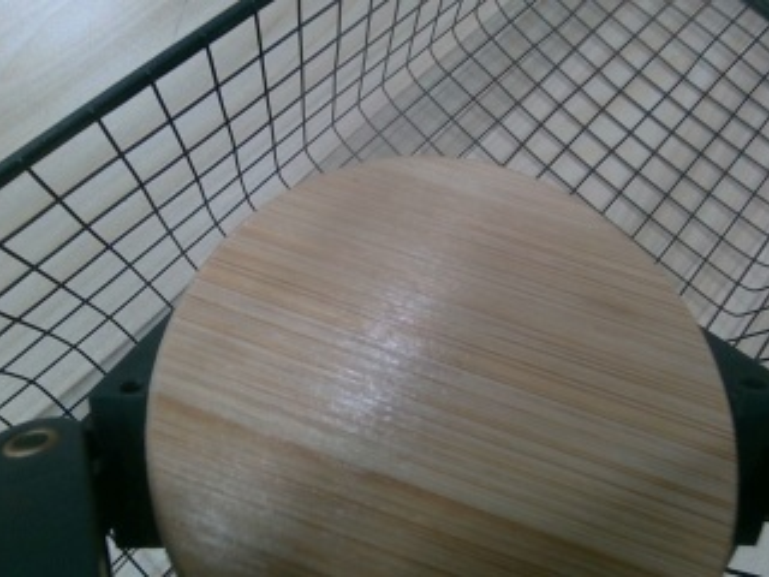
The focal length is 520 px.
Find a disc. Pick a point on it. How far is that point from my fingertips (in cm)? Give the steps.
Where the fingertips would meet: pixel (409, 323), depth ≈ 11.4 cm
Disc: pixel (433, 361), depth ≈ 6.6 cm
Forward = object depth − fingertip depth = 6.6 − 11.4 = -4.8 cm
Right of the fingertips ≈ -0.1 cm
Down from the fingertips ≈ 0.2 cm
Total distance = √(forward² + right² + down²) = √((-4.8)² + (-0.1)² + 0.2²) = 4.8 cm
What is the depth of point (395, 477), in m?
0.060
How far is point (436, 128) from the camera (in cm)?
19.4
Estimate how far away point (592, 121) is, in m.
0.202
